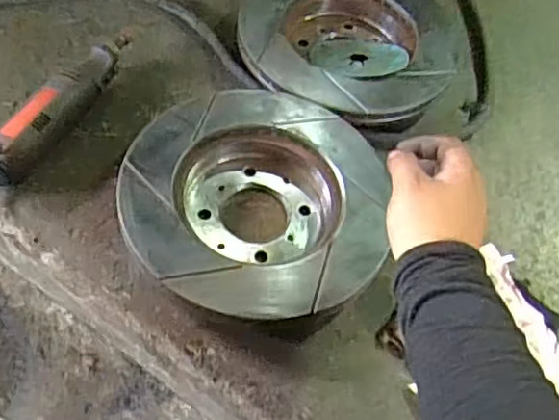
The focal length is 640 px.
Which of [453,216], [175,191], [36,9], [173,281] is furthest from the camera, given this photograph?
[36,9]

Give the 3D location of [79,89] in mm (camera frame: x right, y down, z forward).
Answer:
(-201, -121, 641)

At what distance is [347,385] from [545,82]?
47.9 cm

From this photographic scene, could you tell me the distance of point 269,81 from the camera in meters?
0.699

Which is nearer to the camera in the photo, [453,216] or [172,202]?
[453,216]

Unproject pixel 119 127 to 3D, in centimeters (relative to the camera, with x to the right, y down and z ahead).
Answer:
(-16.8, -8.7, 67.2)

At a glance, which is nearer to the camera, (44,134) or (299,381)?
(299,381)

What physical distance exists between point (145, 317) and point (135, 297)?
0.021 m

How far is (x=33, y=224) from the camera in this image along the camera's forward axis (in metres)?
0.609

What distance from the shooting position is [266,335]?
55.6 centimetres

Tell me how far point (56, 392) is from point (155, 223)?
0.300 m

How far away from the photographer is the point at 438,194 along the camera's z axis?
41.1 cm

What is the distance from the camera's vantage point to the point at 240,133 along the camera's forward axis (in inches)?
25.73

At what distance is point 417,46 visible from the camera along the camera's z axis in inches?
29.66

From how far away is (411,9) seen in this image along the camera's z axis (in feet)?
2.576

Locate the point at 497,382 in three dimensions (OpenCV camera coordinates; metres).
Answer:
(0.111, 0.088, 0.334)

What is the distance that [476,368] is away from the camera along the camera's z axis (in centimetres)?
34.3

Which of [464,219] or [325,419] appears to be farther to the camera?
[325,419]

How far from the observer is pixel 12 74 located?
27.21 inches

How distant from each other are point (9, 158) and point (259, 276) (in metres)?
0.258

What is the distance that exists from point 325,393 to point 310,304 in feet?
0.252

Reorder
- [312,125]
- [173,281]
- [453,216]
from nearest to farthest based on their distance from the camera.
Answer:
[453,216] → [173,281] → [312,125]

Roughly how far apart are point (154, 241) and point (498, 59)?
0.514 meters
